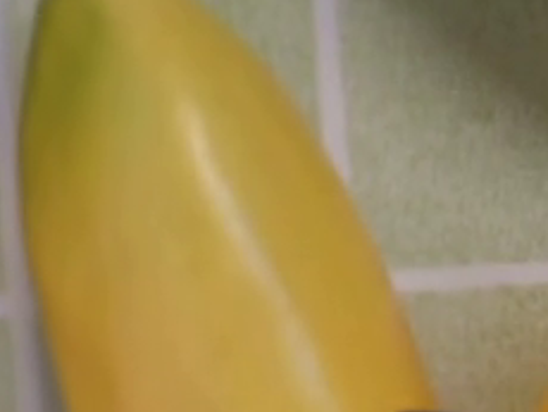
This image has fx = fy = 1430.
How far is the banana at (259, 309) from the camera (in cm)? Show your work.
Physical size ≈ 3.8 cm
Endpoints: (55, 364), (387, 275)
Size in pixels = √((387 - 55)² + (364 - 275)²) = 344 px
Distance = focal length · physical size / size in pixels = 1430 · 3.8 / 344 = 15.8 cm
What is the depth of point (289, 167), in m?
0.154
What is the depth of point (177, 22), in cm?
15.7
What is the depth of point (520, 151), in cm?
17.1
